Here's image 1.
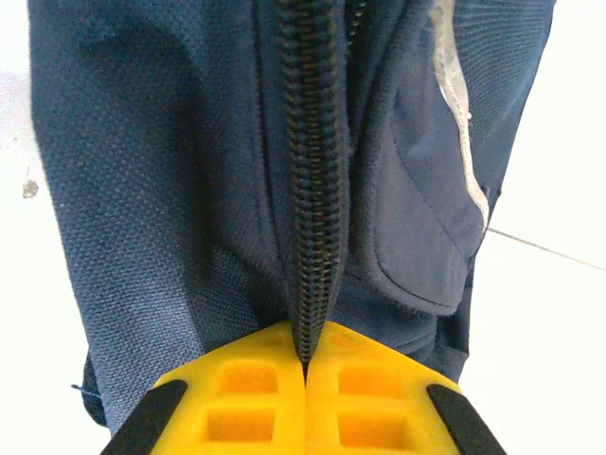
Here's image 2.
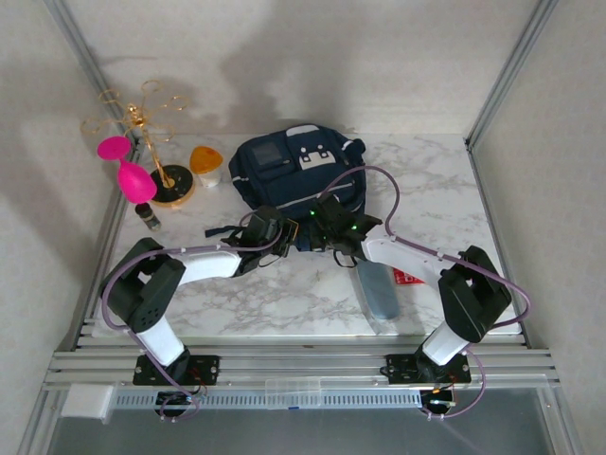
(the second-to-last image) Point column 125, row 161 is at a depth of 0.066 m.
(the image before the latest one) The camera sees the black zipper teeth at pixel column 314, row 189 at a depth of 0.064 m.
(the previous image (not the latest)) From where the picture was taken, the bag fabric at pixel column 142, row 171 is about 0.067 m away.
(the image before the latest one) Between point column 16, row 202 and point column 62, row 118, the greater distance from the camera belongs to point column 16, row 202.
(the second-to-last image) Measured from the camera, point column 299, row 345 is 0.077 m away.
